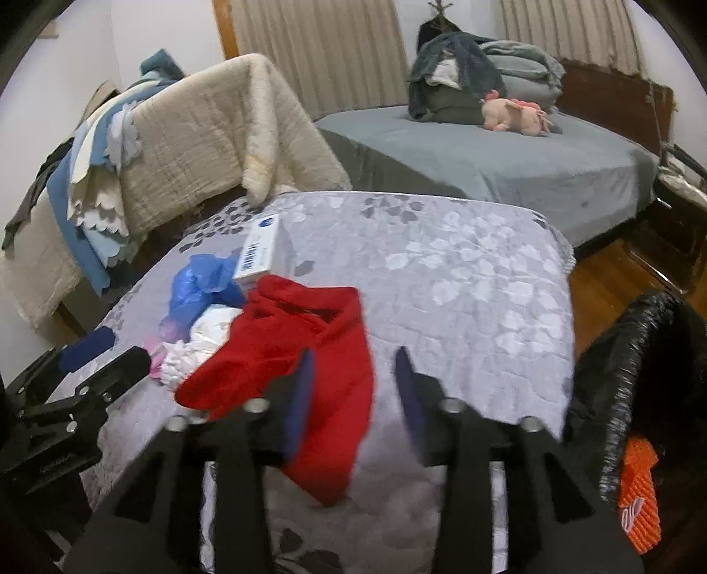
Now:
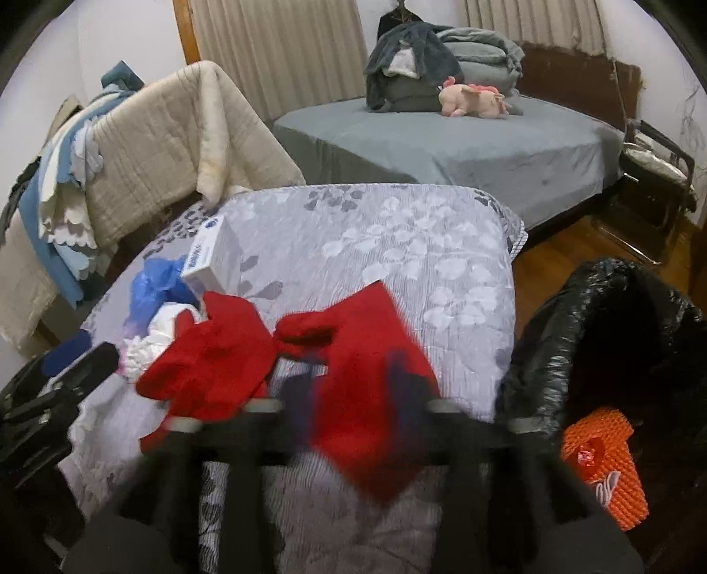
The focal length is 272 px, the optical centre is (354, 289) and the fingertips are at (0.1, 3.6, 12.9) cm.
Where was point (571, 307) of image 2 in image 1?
[631, 340]
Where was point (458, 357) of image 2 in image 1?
[529, 385]
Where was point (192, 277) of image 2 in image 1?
[248, 280]
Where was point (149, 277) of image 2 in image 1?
[195, 275]
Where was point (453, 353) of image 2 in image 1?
[525, 380]
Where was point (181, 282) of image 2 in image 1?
[234, 285]
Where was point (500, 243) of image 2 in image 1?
[560, 268]
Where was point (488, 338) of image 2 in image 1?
[557, 367]
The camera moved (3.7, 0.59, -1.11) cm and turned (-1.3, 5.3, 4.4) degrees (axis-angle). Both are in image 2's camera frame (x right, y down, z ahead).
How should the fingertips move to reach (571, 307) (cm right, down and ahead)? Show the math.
Same point in image 1: (631, 340)
Lens distortion: too large to triangulate
Depth ≈ 13.5 cm
Right of the camera ≈ 14.2 cm
Down from the camera ≈ 1.2 cm
From the fingertips = (right, down, depth) - fingertips = (14.2, 1.2, 13.5) - (0.1, 3.6, 12.9) = (14.1, -2.4, 0.6) cm
Would the fingertips close on that exact spot? no
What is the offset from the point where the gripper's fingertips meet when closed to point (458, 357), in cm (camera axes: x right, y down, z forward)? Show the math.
Same point in image 1: (529, 385)
Lens distortion: too large to triangulate
Depth ≈ 16.3 cm
Right of the camera ≈ 6.7 cm
Down from the camera ≈ 4.4 cm
From the fingertips = (right, down, depth) - fingertips = (6.7, 4.4, 16.3) - (0.1, 3.6, 12.9) = (6.6, 0.8, 3.4) cm
Would the fingertips close on that exact spot? no
